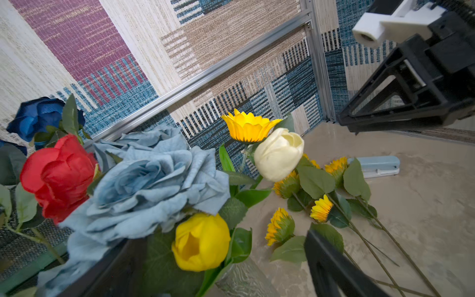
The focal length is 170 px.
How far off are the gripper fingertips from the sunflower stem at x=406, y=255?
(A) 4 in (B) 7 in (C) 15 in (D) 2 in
C

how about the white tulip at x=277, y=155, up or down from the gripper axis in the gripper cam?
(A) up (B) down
A

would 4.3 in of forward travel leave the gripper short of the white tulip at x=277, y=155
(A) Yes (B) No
B

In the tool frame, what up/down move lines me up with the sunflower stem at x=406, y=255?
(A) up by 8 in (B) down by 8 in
B

